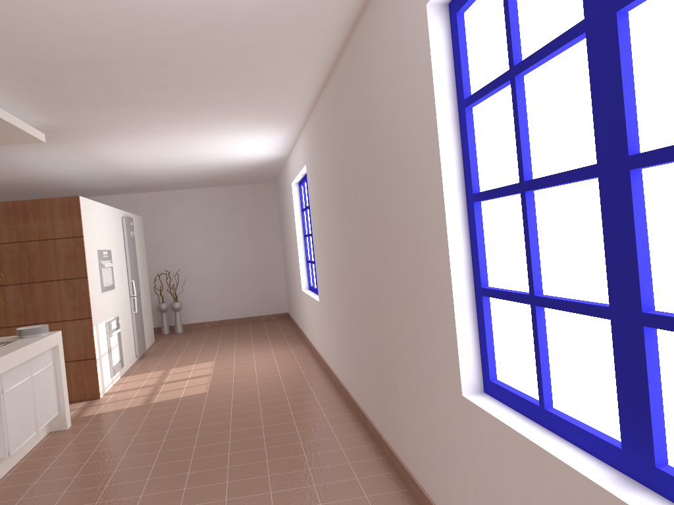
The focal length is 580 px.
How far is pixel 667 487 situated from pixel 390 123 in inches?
75.4

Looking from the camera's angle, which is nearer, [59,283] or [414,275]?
[414,275]

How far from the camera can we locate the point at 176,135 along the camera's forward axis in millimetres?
5718

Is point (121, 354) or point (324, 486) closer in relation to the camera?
point (324, 486)

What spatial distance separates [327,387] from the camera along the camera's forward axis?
17.4ft

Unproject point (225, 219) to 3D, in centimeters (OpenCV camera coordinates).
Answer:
(-202, -60, 1054)

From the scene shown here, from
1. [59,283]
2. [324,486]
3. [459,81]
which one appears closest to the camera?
[459,81]

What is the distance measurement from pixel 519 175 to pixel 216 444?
310cm

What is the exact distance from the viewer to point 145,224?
10320 mm

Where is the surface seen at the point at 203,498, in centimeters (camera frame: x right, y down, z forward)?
(-72, 133, 315)

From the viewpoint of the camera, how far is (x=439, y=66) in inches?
83.6

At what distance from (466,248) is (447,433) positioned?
2.54 ft

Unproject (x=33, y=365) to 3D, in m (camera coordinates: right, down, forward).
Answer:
(-2.21, 0.83, 4.25)

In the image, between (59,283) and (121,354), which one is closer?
(59,283)

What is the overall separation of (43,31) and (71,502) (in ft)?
8.31

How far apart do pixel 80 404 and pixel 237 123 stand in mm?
3065

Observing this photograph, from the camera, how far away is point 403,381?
2971 mm

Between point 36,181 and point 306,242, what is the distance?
3.69 m

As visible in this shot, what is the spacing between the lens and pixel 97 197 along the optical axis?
10.2 m

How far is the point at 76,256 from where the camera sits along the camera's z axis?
224 inches

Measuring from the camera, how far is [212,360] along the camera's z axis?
283 inches

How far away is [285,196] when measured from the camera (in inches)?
351

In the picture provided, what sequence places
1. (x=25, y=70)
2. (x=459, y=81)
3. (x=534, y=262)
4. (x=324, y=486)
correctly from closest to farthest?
(x=534, y=262) < (x=459, y=81) < (x=324, y=486) < (x=25, y=70)
